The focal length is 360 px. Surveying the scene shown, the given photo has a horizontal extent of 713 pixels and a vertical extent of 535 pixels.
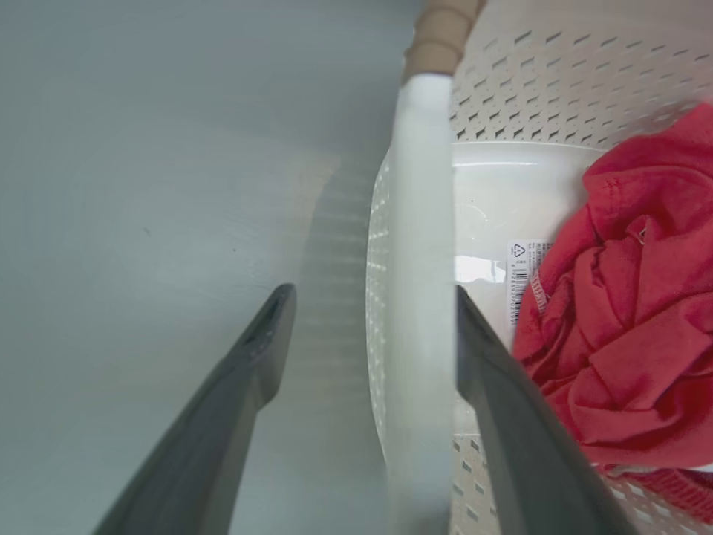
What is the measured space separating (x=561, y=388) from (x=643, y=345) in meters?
0.04

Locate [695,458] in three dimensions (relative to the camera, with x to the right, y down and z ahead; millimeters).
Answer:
(126, 70, 122)

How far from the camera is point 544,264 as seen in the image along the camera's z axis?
0.18 m

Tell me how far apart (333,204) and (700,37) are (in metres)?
0.17

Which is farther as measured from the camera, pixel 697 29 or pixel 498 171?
pixel 498 171

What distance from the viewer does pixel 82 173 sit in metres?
0.18

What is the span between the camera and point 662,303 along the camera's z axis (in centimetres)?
14.8

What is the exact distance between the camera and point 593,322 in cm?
16.1

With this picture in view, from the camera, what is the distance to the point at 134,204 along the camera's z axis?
184mm

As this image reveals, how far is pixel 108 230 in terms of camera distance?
0.18 metres

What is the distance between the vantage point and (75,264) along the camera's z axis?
17.9 centimetres

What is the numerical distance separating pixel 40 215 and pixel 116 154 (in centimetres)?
4.7

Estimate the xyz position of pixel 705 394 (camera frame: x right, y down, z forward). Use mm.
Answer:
(134, 49, 128)

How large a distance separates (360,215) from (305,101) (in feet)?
0.23

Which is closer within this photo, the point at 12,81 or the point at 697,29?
the point at 697,29

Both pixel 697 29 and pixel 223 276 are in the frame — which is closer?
pixel 697 29

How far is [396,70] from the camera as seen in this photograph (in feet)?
0.69

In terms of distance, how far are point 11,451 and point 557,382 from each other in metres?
0.27

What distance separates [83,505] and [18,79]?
0.21m

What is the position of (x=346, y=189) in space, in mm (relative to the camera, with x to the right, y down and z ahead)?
(-5, -44, 205)

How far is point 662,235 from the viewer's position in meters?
0.16
